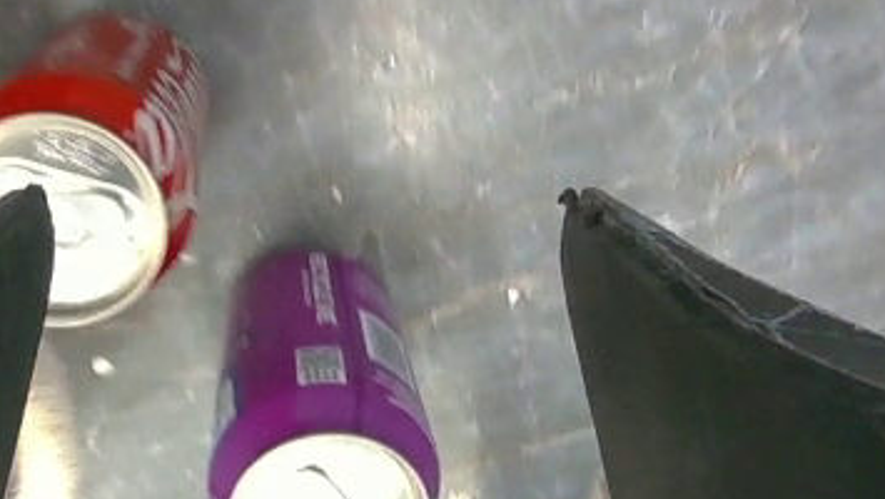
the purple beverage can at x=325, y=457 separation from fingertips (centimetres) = 12.8
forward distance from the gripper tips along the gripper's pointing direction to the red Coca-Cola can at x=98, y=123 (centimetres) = 6.0
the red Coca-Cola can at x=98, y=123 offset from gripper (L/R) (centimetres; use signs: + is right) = -4.9
